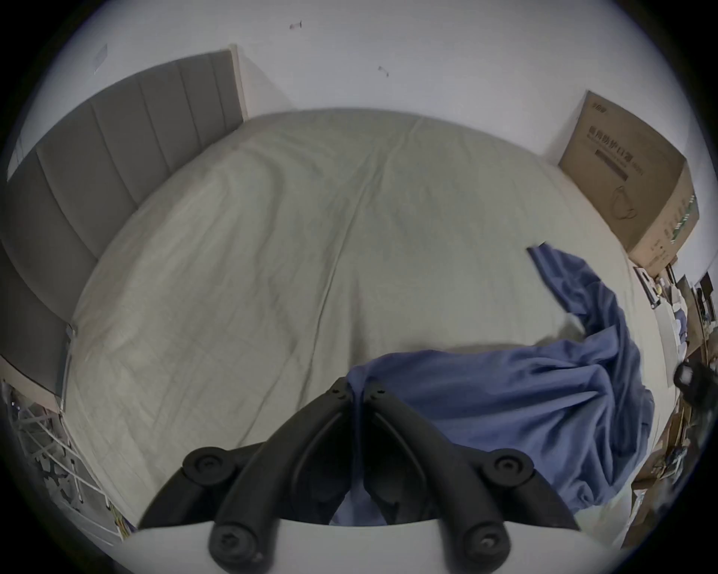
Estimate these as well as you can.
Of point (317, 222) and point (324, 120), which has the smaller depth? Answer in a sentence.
Point (317, 222) is the nearer one.
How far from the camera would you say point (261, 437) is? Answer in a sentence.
It's 12 centimeters away.
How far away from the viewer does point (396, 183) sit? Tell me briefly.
29 centimeters or so.
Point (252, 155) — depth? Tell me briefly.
About 36 centimeters.
